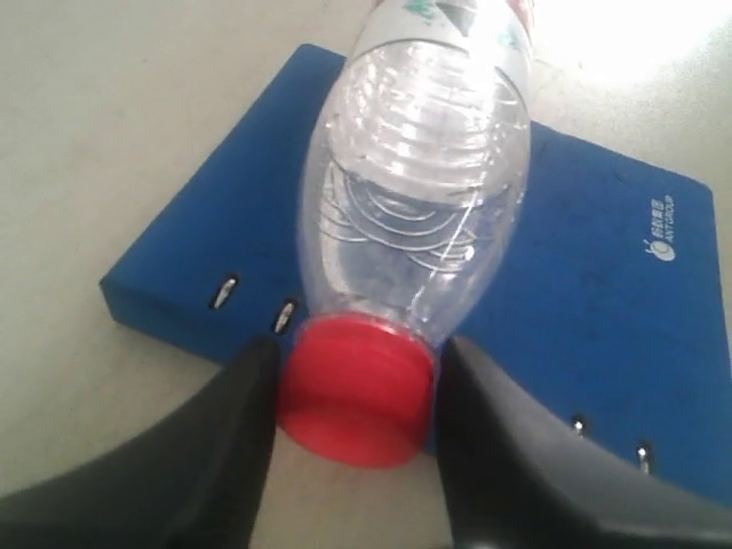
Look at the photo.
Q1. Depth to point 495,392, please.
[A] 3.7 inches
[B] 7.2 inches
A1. A

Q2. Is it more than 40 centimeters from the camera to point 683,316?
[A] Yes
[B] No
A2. B

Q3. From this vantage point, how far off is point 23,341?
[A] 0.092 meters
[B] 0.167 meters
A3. B

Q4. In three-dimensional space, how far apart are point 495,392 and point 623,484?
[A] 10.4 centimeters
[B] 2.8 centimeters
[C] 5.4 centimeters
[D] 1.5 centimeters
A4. B

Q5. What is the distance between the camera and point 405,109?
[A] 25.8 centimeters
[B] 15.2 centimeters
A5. B

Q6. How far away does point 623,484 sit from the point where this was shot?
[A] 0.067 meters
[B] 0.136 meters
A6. A

